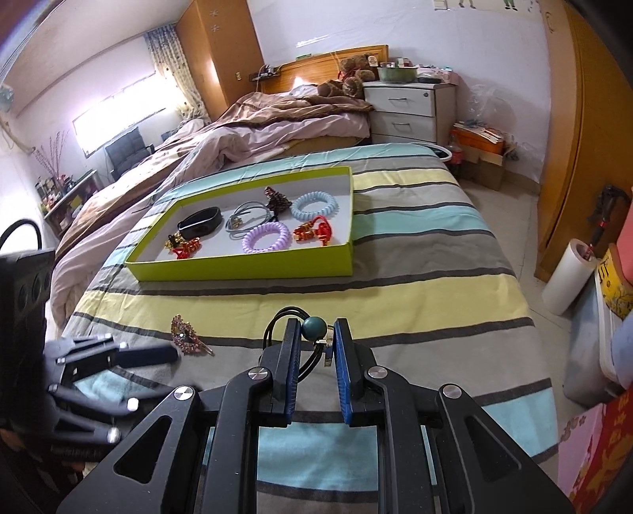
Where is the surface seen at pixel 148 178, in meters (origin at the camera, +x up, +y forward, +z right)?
(0.363, 0.791, -0.689)

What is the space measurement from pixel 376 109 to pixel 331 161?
987 millimetres

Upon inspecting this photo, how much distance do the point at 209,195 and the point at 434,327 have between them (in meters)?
0.337

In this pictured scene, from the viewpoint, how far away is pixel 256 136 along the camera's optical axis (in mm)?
908

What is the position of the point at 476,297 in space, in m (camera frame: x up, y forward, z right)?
(-0.024, 0.155, 0.123)

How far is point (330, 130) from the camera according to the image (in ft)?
3.306

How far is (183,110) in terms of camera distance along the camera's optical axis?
211.8 cm

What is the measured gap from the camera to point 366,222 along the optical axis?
24.4 centimetres

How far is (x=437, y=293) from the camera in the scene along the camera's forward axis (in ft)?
0.547

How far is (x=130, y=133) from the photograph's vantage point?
1759mm

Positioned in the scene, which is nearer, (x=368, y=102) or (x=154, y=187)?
(x=154, y=187)

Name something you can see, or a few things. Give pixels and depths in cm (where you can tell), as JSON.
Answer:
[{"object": "rumpled quilt", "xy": [245, 135], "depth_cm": 86.8}, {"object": "green bead", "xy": [315, 327], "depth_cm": 11.4}, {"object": "pink rhinestone hair clip", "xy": [186, 336], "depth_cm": 17.8}, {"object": "paper roll", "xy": [566, 277]}, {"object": "bedspread", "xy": [415, 277], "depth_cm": 18.2}, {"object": "white nightstand", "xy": [408, 107], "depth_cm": 93.7}]

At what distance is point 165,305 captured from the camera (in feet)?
0.721

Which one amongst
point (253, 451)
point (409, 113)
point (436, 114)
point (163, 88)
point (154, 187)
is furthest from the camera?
point (163, 88)

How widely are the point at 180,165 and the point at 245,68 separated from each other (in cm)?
196.4

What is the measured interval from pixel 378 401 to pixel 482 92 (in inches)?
62.36

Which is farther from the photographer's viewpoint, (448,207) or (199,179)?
(199,179)

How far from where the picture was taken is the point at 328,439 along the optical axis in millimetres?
114
